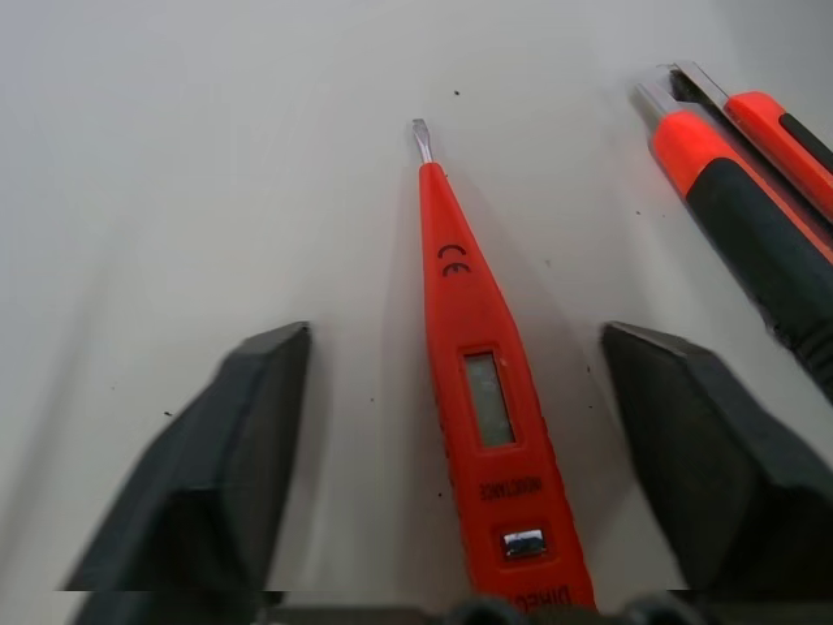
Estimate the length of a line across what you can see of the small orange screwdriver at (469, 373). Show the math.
Actual size ≈ 1.8 cm
Edge pixels: (432, 384), (527, 358)
Size in the image = √((527 − 432)² + (384 − 358)²) = 98 px
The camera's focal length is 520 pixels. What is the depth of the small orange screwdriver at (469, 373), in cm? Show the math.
Distance = focal length × actual size ÷ size in the image = 520 × 1.8 ÷ 98 = 9.6 cm
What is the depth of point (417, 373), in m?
0.103
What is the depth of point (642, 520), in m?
0.088
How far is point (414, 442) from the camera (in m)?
0.097
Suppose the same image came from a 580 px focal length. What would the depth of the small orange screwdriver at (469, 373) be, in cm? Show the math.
Distance = focal length × actual size ÷ size in the image = 580 × 1.8 ÷ 98 = 10.7 cm
